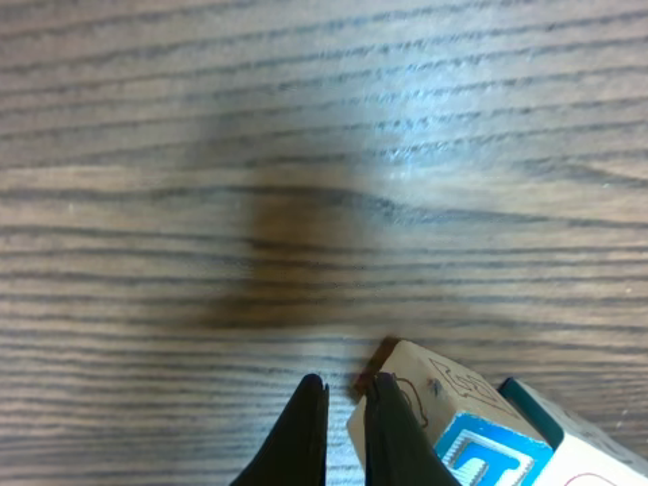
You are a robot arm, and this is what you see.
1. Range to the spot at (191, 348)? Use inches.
4.8 inches.
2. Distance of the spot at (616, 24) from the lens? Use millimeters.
109 millimeters.
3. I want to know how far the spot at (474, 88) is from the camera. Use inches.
4.4 inches.
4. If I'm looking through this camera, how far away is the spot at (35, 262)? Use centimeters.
11.8 centimeters.
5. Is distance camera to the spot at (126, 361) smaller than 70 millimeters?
No.
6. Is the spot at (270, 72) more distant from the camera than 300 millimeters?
No.
